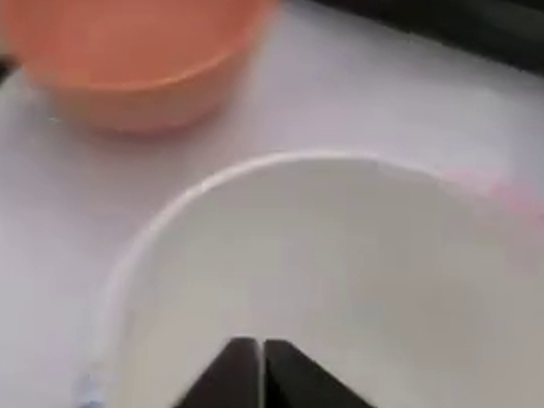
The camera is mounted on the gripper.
**Next, the distance between the point at [383, 229] and the point at [543, 39]. Use centimetres. Tell me briefly.**
Estimated: 27.6 cm.

**For the log: distance between the point at [145, 69] and the point at [483, 181], in centimetres? Answer in a sentence.**
The distance is about 21.3 cm.

**Estimate how far from the lens the point at [543, 39] is. Use centimetres. Tell me briefly.**
Roughly 42.4 cm.

**If I'm looking through this camera, how far away is the point at [145, 69], in centimetres? Answer in a sentence.**
That's 41.3 cm.

